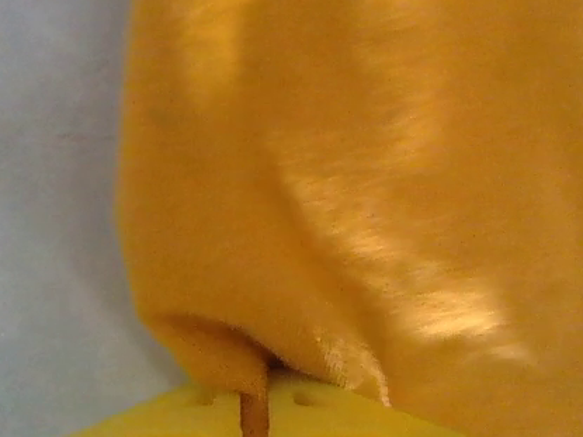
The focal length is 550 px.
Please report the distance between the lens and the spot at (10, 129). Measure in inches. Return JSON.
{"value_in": 2.8}
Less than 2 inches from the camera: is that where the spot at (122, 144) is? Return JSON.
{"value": false}
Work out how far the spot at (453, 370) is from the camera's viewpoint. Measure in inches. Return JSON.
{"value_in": 4.1}
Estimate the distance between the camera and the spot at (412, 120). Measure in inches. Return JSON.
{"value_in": 3.2}
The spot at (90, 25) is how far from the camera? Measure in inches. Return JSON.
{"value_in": 2.7}
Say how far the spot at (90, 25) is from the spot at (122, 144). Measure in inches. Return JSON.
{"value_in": 0.6}
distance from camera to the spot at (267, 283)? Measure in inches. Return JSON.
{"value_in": 3.3}
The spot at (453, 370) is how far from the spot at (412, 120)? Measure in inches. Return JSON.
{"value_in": 1.9}
